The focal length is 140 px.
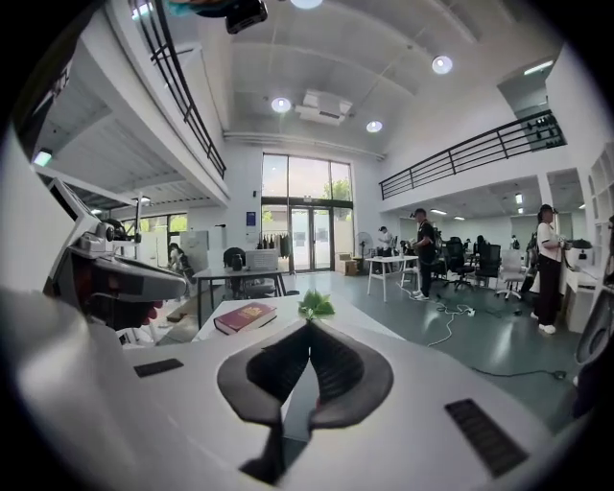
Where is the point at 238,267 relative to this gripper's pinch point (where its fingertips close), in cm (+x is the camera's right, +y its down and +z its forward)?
(-100.5, 22.6, 177.6)

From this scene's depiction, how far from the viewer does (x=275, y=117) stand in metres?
4.012

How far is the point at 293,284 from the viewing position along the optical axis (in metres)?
3.793

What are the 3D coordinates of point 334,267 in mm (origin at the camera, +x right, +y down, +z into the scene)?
(839, 741, 5279)

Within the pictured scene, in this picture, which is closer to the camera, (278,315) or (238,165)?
(278,315)

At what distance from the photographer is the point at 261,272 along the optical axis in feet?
5.756

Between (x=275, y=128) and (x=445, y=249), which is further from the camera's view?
(x=275, y=128)

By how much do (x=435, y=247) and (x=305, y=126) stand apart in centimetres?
537.7

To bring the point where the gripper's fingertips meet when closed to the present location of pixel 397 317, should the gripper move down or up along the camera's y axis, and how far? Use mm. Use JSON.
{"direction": "down", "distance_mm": 962}

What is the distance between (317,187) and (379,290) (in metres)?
4.011

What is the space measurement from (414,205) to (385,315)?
416.7 centimetres

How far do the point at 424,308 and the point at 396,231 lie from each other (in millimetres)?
4299

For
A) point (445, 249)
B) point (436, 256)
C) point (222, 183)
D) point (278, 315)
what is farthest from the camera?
point (222, 183)

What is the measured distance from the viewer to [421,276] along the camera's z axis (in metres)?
2.393

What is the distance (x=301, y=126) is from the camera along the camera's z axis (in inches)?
167.14

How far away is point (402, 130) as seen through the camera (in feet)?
12.817

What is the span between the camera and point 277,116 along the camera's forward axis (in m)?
4.011

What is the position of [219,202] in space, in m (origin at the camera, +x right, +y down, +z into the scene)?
(-2.617, -1.254, 3.635)

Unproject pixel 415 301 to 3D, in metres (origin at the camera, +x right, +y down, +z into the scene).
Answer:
(1.883, 0.988, 2.212)

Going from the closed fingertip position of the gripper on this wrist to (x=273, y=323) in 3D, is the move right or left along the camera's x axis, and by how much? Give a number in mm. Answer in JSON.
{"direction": "left", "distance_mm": 151}

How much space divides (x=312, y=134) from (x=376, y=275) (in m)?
4.966

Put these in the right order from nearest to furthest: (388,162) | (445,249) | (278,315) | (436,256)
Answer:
1. (278,315)
2. (436,256)
3. (445,249)
4. (388,162)

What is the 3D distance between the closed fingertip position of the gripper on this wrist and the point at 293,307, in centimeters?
67.8

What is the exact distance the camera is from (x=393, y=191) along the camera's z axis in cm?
485.0

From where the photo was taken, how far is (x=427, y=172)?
339.6cm

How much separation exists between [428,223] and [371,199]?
3.452 metres

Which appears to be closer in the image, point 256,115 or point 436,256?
point 436,256
